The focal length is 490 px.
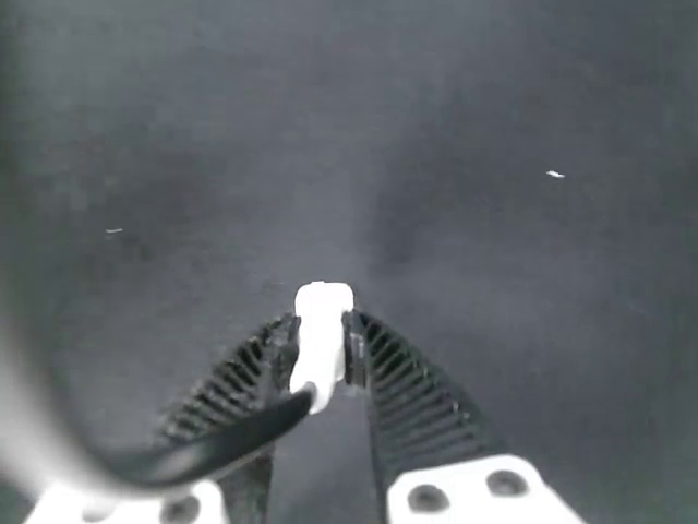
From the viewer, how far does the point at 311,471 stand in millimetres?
181

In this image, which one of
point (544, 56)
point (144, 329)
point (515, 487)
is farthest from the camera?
point (144, 329)

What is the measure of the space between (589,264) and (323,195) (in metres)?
0.09

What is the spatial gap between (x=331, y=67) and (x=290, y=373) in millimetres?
90

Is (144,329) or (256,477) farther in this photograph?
(144,329)

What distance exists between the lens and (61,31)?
145 millimetres

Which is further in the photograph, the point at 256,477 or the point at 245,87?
the point at 245,87

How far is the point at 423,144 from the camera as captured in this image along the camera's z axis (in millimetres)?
153

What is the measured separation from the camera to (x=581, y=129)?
151 mm

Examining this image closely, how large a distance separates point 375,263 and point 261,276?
38 mm

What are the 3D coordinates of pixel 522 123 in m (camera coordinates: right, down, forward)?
(0.054, -0.040, 0.151)

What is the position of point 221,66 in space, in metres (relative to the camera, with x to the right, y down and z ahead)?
(-0.036, -0.056, 0.147)

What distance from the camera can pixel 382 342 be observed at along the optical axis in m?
0.11

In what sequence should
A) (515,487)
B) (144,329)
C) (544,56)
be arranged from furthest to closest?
(144,329), (544,56), (515,487)

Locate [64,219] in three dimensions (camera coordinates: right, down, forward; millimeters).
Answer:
(-89, -11, 159)

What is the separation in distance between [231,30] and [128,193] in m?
0.06

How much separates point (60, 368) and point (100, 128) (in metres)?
0.08

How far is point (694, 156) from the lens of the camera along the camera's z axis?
153 mm

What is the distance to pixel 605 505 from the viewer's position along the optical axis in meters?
0.18

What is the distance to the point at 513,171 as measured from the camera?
0.506 ft

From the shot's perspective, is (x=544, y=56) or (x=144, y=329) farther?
(x=144, y=329)

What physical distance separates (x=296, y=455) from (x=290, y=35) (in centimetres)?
14.1

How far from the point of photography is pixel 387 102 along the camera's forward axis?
5.88 inches
